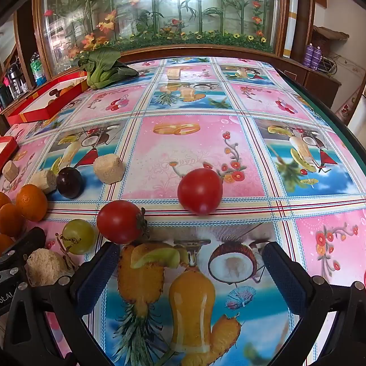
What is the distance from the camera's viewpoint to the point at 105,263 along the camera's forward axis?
84mm

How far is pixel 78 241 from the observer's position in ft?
0.31

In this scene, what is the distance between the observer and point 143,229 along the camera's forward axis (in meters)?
0.11

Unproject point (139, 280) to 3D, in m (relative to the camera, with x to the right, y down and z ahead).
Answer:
(-0.029, 0.064, 0.098)

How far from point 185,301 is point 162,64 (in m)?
0.54

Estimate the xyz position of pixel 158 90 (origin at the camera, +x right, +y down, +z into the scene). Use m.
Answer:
(-0.045, -0.169, 0.283)

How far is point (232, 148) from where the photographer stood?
175 millimetres

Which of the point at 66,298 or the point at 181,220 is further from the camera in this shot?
the point at 181,220

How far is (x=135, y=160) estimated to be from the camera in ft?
0.55

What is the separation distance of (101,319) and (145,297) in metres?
0.04

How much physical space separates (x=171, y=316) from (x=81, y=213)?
111 mm

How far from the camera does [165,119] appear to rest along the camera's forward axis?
21.2 cm

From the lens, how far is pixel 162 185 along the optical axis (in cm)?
14.7

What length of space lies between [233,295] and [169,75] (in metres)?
0.38

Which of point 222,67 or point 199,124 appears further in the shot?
point 222,67

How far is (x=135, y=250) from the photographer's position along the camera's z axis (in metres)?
0.11

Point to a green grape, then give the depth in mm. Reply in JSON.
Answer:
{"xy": [78, 237], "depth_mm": 94}

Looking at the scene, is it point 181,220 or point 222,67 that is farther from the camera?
point 222,67
